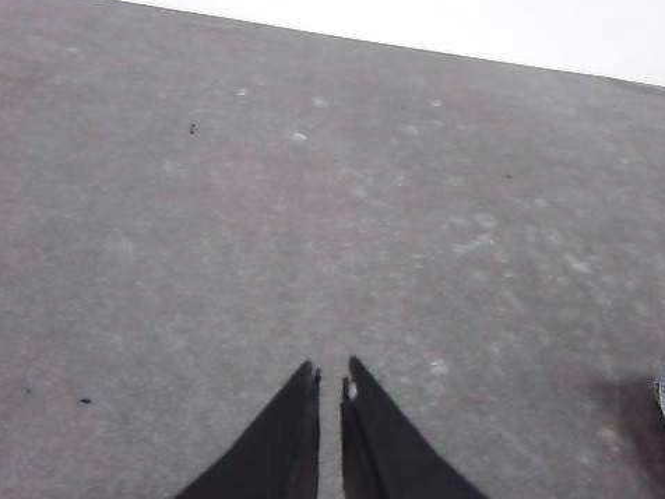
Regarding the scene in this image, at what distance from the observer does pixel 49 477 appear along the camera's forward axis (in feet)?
0.731

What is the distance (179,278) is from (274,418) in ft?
0.756

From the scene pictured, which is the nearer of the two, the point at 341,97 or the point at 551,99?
the point at 341,97

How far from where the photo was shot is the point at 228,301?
31.3 cm

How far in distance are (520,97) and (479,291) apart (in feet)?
1.159

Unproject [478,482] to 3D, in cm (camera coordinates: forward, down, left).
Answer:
(25.2, 9.1, -5.7)

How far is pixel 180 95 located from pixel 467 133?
9.49 inches

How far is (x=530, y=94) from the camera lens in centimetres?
65.5

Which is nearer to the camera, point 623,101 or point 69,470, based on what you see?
point 69,470

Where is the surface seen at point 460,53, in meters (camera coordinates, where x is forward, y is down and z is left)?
(0.716, -0.222, -0.145)

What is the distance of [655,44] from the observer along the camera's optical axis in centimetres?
71.7

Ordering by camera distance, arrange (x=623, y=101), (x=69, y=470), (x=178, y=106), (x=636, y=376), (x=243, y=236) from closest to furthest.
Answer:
(x=69, y=470), (x=636, y=376), (x=243, y=236), (x=178, y=106), (x=623, y=101)

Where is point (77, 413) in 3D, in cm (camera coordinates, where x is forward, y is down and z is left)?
(24.6, 6.3, 9.8)

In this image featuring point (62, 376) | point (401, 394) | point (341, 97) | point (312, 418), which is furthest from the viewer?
point (341, 97)

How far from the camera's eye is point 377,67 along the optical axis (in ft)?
2.112

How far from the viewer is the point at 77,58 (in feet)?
1.737

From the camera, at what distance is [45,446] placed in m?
0.232

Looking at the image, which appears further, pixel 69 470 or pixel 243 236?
pixel 243 236

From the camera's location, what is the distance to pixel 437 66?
0.681m

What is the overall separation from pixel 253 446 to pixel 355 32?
664 mm

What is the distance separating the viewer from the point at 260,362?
0.930 feet

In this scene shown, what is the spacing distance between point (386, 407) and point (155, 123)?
0.392 meters

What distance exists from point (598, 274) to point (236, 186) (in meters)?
0.231
